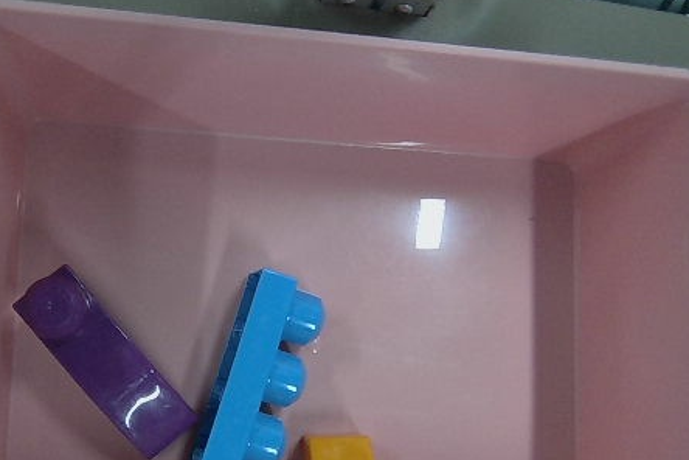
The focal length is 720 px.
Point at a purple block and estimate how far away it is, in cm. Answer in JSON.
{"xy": [64, 314], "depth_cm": 31.1}
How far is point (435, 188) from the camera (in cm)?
40.1
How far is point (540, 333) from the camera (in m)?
0.404
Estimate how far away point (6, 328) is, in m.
0.350
